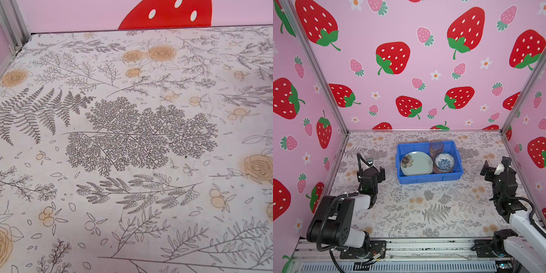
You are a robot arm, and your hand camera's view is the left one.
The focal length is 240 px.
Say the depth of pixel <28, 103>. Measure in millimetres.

306 millimetres.

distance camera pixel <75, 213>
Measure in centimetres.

Estimated at 20.3 centimetres.

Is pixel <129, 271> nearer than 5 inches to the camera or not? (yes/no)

No

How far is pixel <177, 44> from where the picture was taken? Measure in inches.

Pixel <177, 44> sits about 14.5 inches away.

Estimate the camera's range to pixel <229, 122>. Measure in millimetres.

I'd say 262 millimetres.

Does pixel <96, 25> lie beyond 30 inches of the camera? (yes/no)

No

